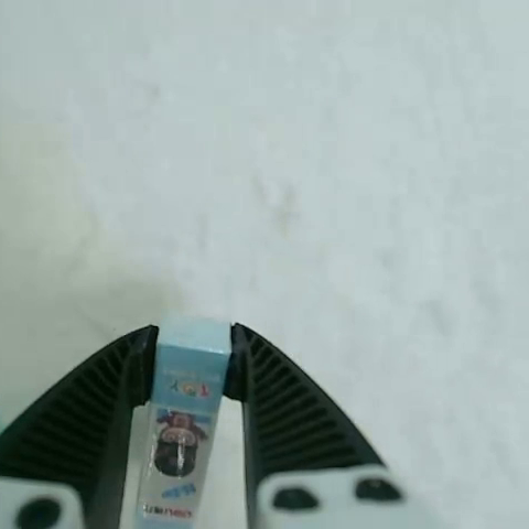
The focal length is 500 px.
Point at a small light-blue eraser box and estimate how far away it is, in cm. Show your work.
Position in the image: (185, 396)
Edge pixels: (148, 421), (214, 429)
Apparent span = √((214 - 148)² + (429 - 421)²) = 66 px
Actual span ≈ 1.7 cm
Distance = focal length × actual span / apparent span = 500 × 1.7 / 66 = 12.9 cm
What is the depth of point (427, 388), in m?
0.17
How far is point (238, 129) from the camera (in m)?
0.18
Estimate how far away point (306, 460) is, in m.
0.09
